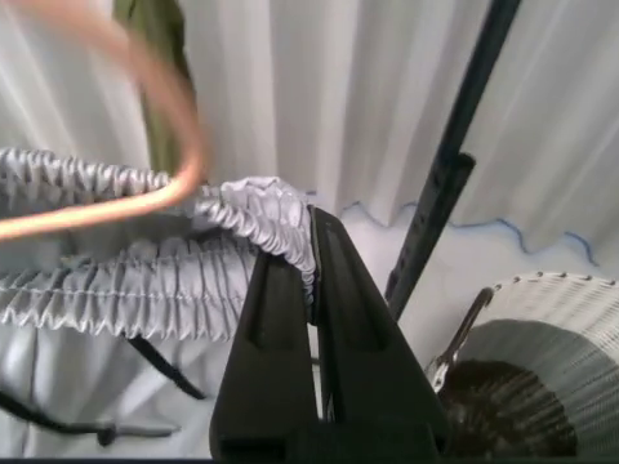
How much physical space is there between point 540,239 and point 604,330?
1.957 ft

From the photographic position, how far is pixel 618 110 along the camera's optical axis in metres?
0.983

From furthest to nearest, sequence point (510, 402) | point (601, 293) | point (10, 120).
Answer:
point (10, 120), point (510, 402), point (601, 293)

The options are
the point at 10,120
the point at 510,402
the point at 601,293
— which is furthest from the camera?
the point at 10,120

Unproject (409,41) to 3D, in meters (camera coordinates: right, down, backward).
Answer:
(0.213, -0.411, -0.922)

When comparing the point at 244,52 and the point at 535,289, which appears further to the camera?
the point at 244,52

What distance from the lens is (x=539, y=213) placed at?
126.2 cm

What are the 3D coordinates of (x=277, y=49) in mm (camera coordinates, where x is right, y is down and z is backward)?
(-77, -435, -990)

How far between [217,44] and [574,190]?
101.1cm

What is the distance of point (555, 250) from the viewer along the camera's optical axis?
1370mm

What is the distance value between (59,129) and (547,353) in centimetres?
142.2

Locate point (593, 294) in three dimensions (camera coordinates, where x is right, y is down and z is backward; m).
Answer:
(0.484, 0.107, -0.760)

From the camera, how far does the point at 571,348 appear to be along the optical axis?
849 mm

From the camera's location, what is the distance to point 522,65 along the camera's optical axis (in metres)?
0.960

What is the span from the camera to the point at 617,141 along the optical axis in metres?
1.062

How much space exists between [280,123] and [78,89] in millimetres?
623

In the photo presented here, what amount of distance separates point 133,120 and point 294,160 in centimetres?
51.8

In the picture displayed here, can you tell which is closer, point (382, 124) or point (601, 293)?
point (601, 293)

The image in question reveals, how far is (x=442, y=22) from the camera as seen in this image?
88.9 cm

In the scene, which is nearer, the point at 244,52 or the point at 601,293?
the point at 601,293

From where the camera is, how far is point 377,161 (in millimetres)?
1188

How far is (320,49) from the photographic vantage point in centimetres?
94.0

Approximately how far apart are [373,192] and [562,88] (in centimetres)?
51.8
